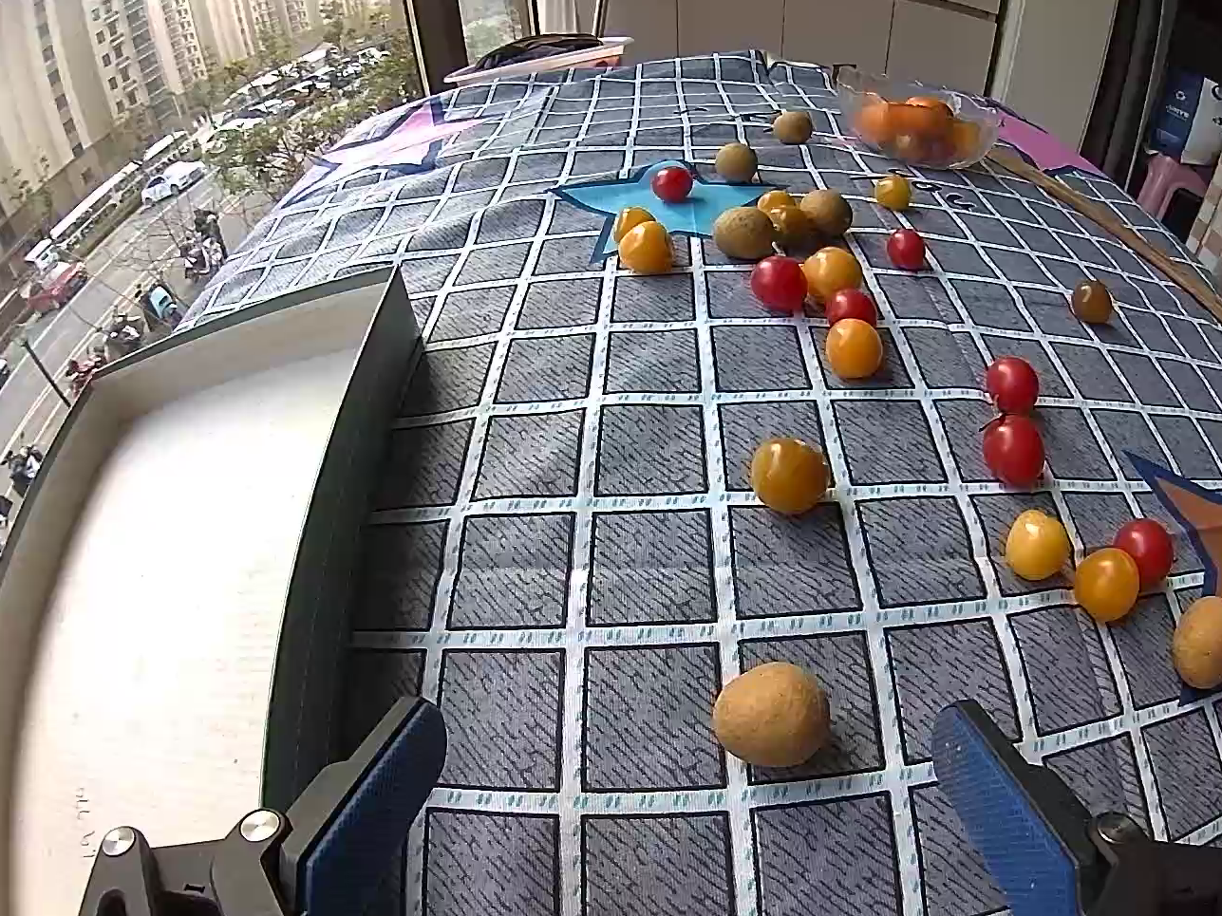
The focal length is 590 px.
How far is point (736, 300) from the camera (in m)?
0.230
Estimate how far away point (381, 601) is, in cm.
15.4
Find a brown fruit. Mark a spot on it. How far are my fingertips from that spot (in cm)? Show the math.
Where the fingertips would meet: at (685, 686), depth ≈ 13.1 cm
Brown fruit: at (771, 713), depth ≈ 11.7 cm
Ahead = object depth - fingertip depth = 11.7 - 13.1 = -1.4 cm
Right of the fingertips ≈ 1.8 cm
Down from the fingertips ≈ 0.3 cm
Straight-line distance = sqrt(ahead^2 + right^2 + down^2) = sqrt((-1.4)^2 + 1.8^2 + 0.3^2) = 2.3 cm
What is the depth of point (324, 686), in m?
0.127
